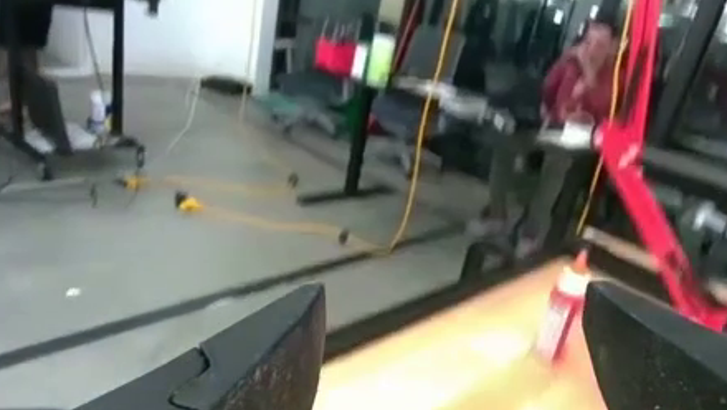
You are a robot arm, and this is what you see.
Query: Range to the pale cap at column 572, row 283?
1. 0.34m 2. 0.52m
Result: 2
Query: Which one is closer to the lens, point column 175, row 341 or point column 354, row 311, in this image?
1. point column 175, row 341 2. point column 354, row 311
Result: 1
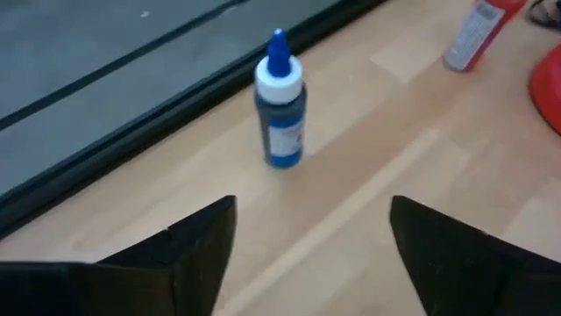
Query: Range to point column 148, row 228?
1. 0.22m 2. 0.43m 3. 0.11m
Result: 1
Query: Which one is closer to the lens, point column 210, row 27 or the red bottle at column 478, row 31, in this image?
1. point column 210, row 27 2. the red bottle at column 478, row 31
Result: 2
